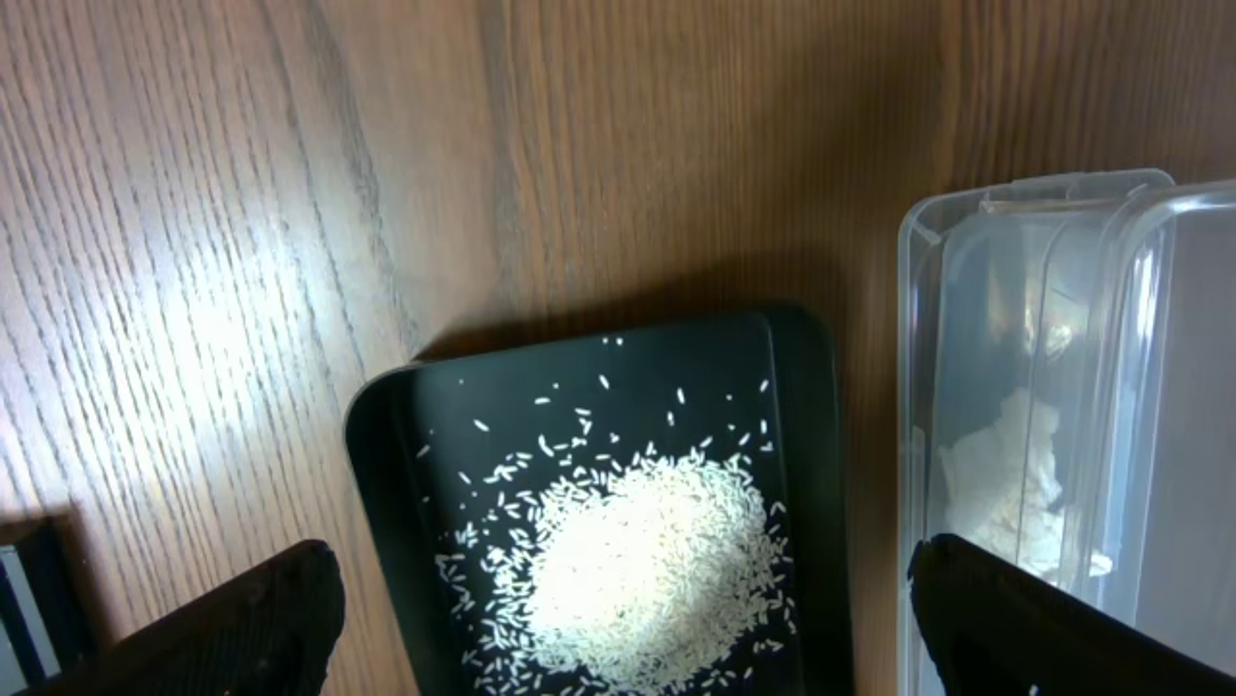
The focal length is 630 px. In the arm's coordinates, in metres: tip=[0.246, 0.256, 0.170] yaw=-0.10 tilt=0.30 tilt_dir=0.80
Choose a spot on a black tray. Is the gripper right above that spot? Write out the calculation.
Black tray: pixel (715, 356)
Spot straight below the gripper: (543, 333)
Offset right in the picture ≈ 0.077 m
Offset up in the picture ≈ -0.011 m
Picture right, in the arm's axes = (cos(yaw), sin(yaw)) = (cos(-0.10), sin(-0.10)) = (0.995, -0.100)
Picture up, in the arm's axes = (-sin(yaw), cos(yaw)) = (0.100, 0.995)
Move = offset right * picture right + offset up * picture up = 0.077 * (0.995, -0.100) + (-0.011) * (0.100, 0.995) = (0.076, -0.019) m
New position = tip + move = (0.246, 0.256) + (0.076, -0.019) = (0.322, 0.237) m
Distance to move = sqrt(0.076^2 + (-0.019)^2) = 0.078 m
Lined up (within 0.02 m)? 0.078 >= 0.02, so no
